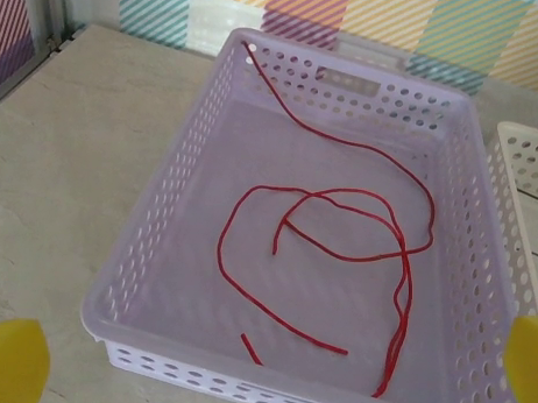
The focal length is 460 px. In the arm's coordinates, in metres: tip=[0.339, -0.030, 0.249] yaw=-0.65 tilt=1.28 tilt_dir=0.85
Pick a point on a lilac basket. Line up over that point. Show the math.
Lilac basket: at (255, 383)
Going straight down, the gripper lands: below the picture
Offset right in the picture ≈ 0.024 m
Offset up in the picture ≈ 0.051 m
Picture right, in the arm's axes = (cos(yaw), sin(yaw)) = (cos(-0.65), sin(-0.65)) = (0.796, -0.605)
Picture up, in the arm's axes = (-sin(yaw), cos(yaw)) = (0.605, 0.796)
Move = offset right × picture right + offset up × picture up = 0.024 × (0.796, -0.605) + 0.051 × (0.605, 0.796) = (0.050, 0.026) m
New position = tip + move = (0.339, -0.030) + (0.050, 0.026) = (0.389, -0.004) m
Length of the move = √(0.050² + 0.026²) = 0.056 m
Lined up before the move (within 0.02 m)? 0.056 ≥ 0.02, so no
